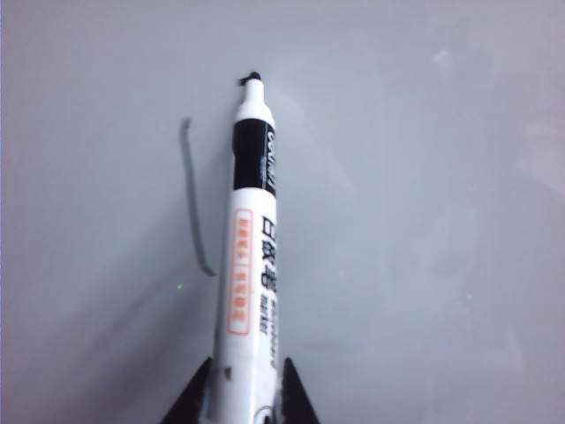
What's the range from the camera to the spot at x=210, y=397 (cm)? A rough figure will do. Reply in plain English.
=> Estimated at 8 cm.
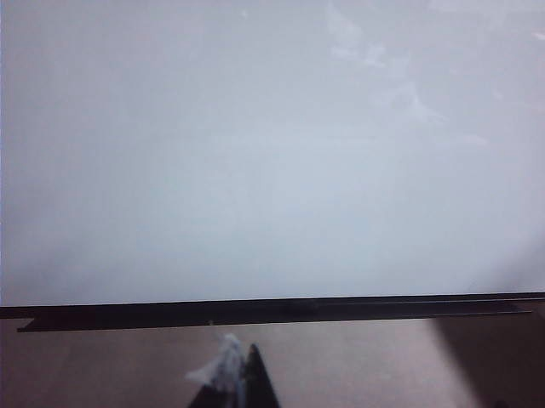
What's the range from the camera to the spot at x=507, y=29 (cm)? A rough figure will do. Reply in plain English.
=> Estimated at 37 cm.
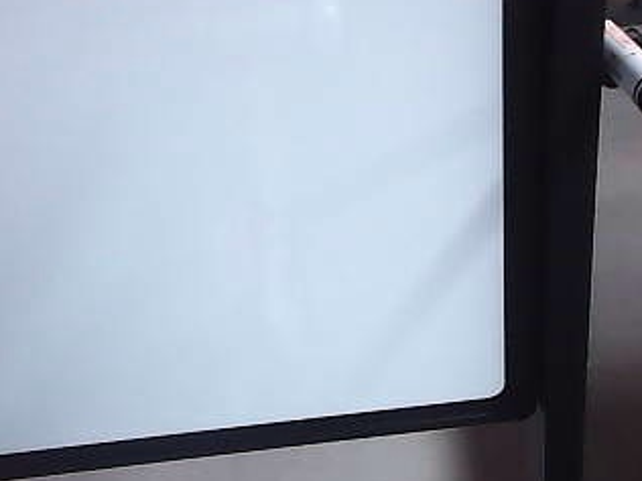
What's the range from the camera to the spot at x=596, y=390 (cm)? A rough figure will do. Reply in plain English.
=> Estimated at 151 cm.
